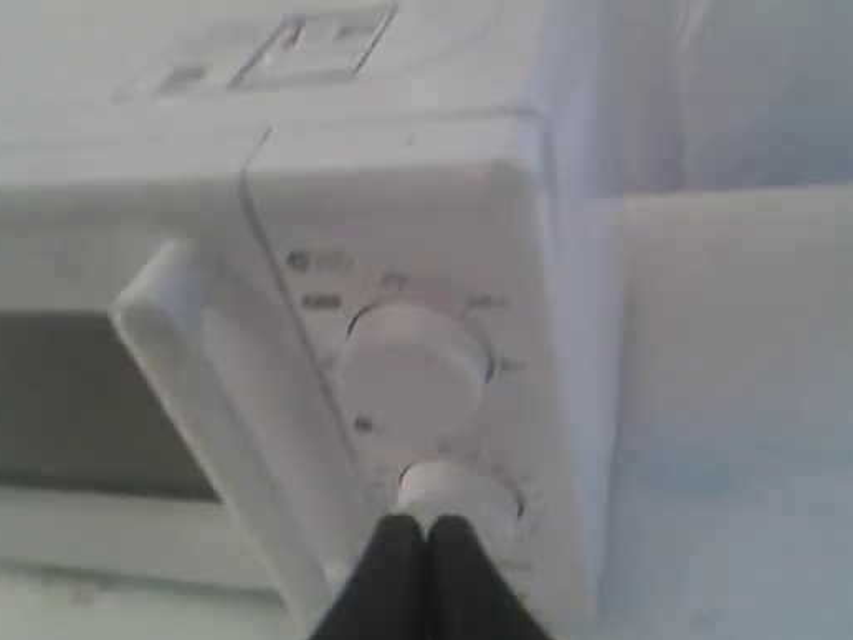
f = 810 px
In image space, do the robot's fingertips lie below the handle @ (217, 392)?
yes

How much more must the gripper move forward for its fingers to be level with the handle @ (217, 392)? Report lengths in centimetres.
13.1 centimetres

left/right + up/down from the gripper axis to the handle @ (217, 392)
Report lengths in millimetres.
59 millimetres to the left, then 22 millimetres down

